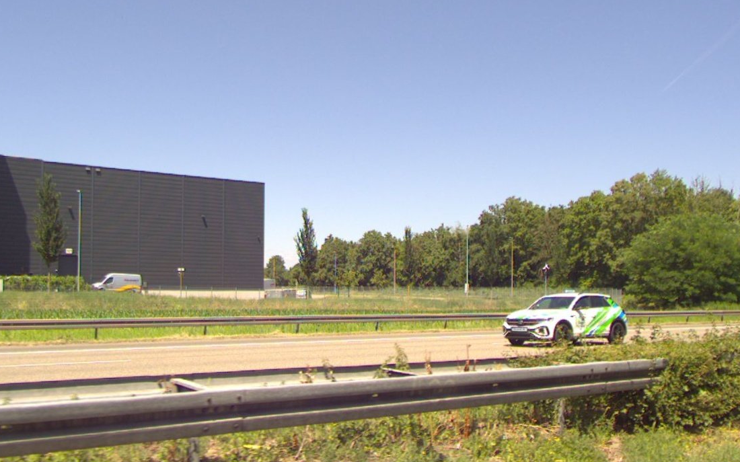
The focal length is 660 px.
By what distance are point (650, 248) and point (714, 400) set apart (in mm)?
73821

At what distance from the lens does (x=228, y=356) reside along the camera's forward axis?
46.9 feet

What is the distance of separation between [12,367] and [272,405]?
9.47 metres

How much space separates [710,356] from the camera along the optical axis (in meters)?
7.95

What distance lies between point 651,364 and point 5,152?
262 feet

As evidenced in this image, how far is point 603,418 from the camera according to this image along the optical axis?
6.77 m

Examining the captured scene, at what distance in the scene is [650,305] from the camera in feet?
74.9

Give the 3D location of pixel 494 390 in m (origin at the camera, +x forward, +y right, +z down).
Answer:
(5.89, 1.06, 1.34)

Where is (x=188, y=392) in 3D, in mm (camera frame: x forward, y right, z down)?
(4079, -1164, 992)

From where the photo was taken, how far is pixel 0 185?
71.9 m

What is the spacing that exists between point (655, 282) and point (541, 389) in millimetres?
75104

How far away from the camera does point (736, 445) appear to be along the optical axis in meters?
5.86

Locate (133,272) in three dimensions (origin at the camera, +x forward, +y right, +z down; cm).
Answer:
(7608, -2835, 478)

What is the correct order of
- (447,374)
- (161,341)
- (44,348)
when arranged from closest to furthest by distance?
(447,374), (44,348), (161,341)

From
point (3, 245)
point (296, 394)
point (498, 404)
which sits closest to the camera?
point (296, 394)

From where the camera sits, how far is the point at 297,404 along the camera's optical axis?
15.3 ft

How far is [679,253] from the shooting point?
250 feet

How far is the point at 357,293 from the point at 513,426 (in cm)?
6763

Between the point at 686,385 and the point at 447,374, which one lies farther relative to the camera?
the point at 686,385

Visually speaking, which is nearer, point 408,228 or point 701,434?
point 701,434

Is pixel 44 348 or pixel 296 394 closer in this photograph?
pixel 296 394

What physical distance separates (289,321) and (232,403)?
27064 mm

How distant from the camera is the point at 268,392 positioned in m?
4.43
